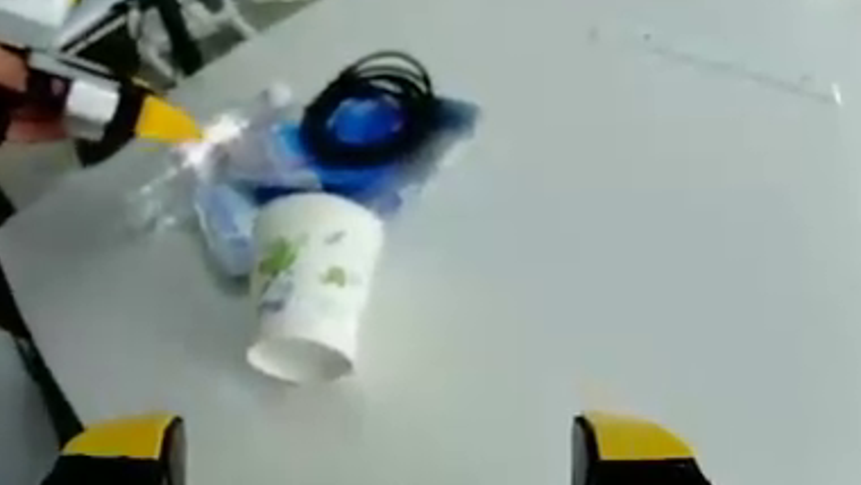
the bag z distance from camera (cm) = 32.0
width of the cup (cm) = 6.1
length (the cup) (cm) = 9.8
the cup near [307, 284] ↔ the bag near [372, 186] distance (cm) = 11.6
